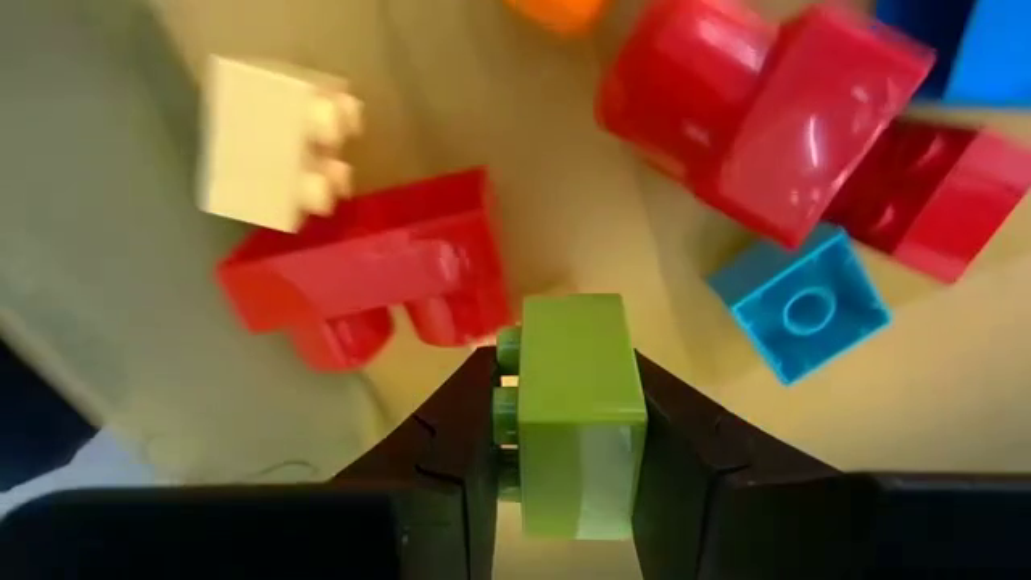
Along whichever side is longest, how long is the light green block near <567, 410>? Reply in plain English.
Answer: 4.4 cm.
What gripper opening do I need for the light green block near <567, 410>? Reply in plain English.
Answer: Probably around 1.9 cm.
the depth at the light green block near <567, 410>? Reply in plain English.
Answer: It's about 7.8 cm away.
